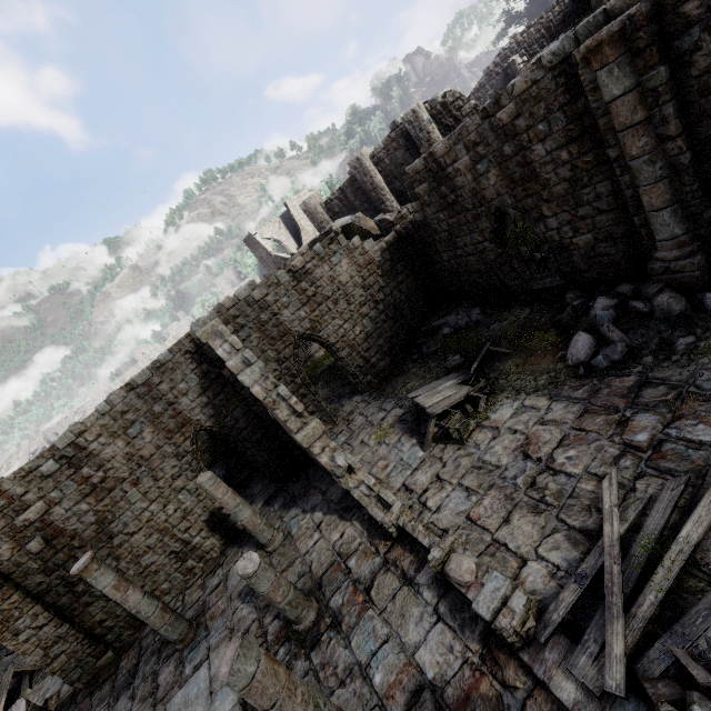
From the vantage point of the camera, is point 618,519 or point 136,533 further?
point 136,533

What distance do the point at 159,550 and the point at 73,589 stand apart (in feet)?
8.45

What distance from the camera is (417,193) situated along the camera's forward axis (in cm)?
1392

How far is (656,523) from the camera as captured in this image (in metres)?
5.71

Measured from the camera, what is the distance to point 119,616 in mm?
12383

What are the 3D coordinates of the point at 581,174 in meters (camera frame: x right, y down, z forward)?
(5.93, -4.74, 9.33)

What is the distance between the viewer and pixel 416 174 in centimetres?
1331

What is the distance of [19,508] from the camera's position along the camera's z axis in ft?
36.4

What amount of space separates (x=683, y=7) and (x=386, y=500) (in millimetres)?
11363

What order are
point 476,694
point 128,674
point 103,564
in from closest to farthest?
point 476,694
point 103,564
point 128,674

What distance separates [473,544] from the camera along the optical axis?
24.4ft

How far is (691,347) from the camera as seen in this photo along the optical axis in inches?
312

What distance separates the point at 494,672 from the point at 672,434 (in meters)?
5.30

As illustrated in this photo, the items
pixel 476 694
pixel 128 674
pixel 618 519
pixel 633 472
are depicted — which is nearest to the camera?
pixel 476 694

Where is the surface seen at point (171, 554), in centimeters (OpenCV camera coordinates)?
(-671, 727, 1297)

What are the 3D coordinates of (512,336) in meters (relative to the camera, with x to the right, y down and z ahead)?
(5.54, -0.69, 12.53)

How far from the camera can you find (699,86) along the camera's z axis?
6.84 meters

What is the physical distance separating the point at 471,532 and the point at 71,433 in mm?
12473

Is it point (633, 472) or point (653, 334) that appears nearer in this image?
point (633, 472)

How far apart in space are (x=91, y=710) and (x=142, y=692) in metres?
2.36

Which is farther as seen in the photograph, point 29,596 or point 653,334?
point 29,596

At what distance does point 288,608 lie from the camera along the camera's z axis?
813 centimetres

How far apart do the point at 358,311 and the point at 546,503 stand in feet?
34.8
